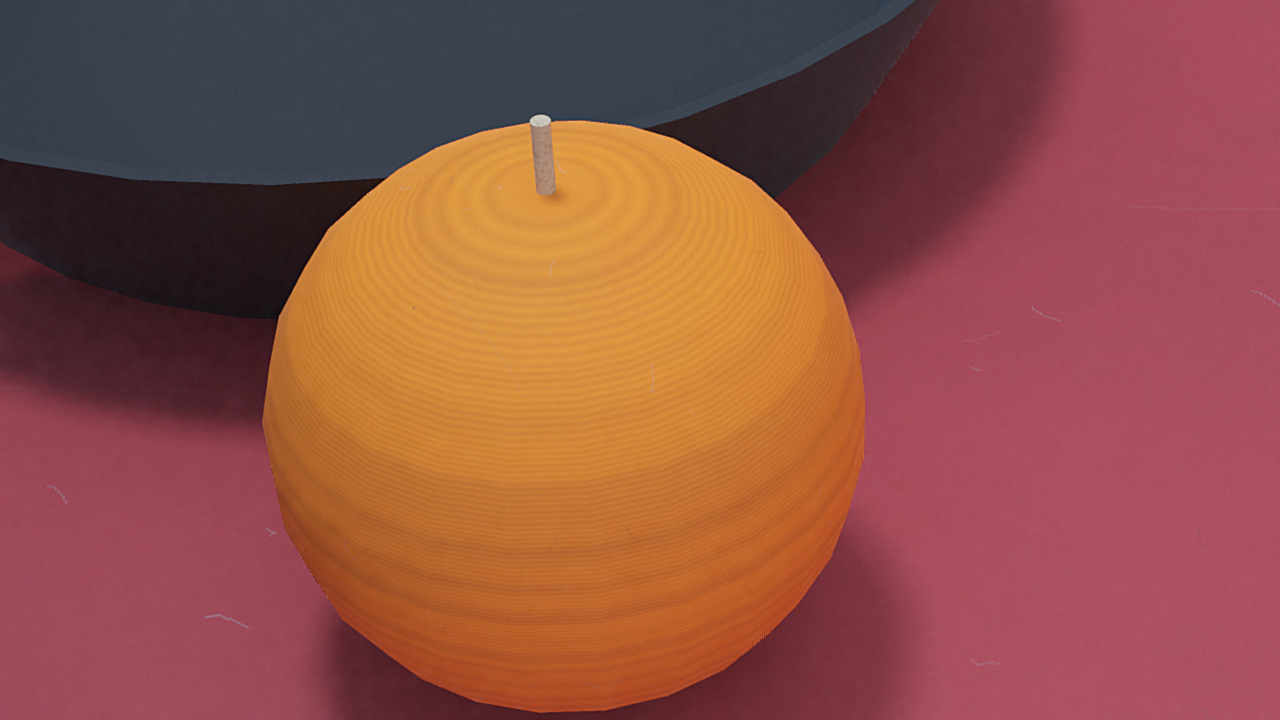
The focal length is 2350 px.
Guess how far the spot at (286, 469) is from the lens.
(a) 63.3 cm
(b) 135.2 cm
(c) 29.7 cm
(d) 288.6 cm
(c)
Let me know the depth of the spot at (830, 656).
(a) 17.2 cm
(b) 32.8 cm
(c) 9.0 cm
(b)
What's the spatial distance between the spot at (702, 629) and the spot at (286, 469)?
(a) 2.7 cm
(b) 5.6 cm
(b)
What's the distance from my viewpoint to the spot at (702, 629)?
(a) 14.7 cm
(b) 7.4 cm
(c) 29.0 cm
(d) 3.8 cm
(c)
